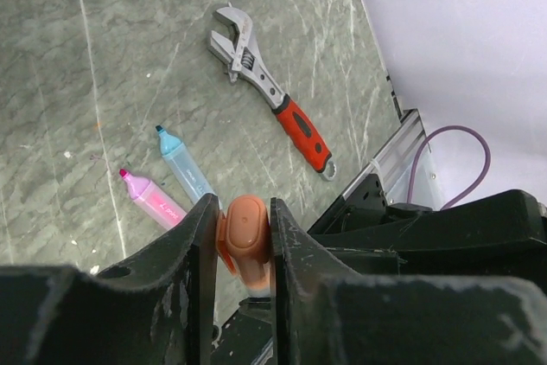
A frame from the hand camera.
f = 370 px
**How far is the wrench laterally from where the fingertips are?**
My estimate is 0.022 metres to the left.

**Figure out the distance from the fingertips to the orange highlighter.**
Estimated at 0.029 metres.

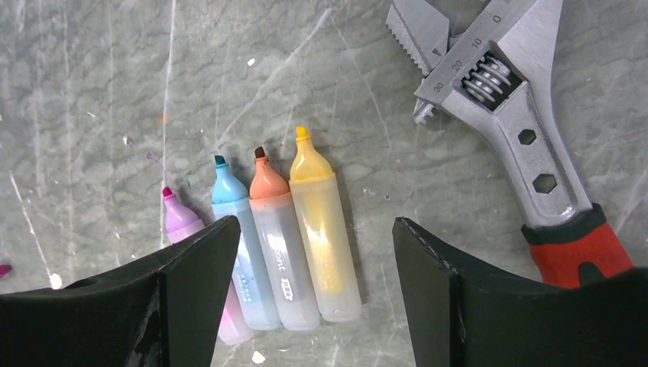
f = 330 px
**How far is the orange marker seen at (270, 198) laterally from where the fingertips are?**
My estimate is 0.024 metres to the left.

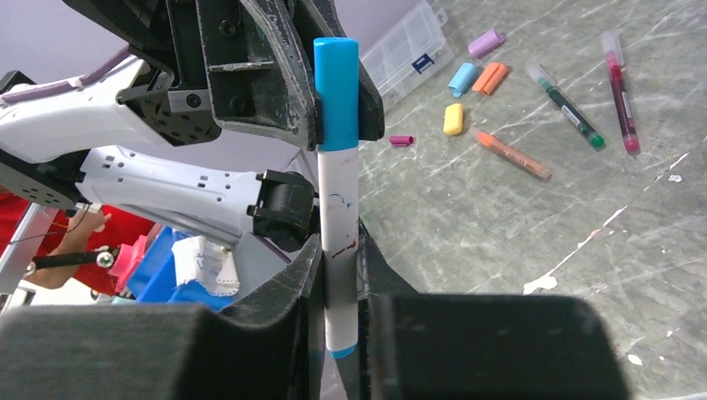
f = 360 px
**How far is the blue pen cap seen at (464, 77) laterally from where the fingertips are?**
My estimate is 0.144 metres to the right.

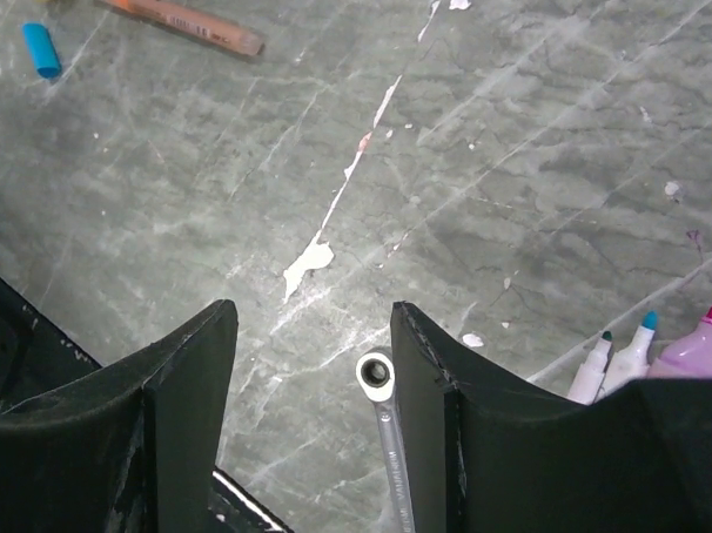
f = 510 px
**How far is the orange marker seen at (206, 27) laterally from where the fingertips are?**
My estimate is 0.058 metres to the left.

